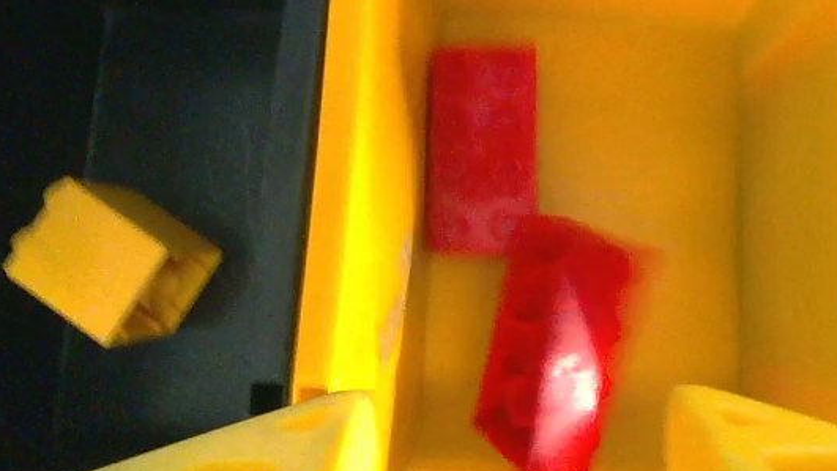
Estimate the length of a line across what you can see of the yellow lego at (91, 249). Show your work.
Real size ≈ 5.1 cm
Edge pixels: (38, 212), (186, 314)
Apparent size = √((186 − 38)² + (314 − 212)²) = 180 px
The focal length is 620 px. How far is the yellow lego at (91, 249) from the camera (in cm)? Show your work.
Distance from the camera = focal length × real size / apparent size = 620 × 5.1 / 180 = 17.6 cm
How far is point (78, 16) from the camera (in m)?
0.207
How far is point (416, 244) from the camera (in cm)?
18.0
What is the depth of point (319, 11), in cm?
13.4
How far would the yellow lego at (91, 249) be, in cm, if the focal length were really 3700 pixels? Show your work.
Distance from the camera = focal length × real size / apparent size = 3700 × 5.1 / 180 = 104.8 cm
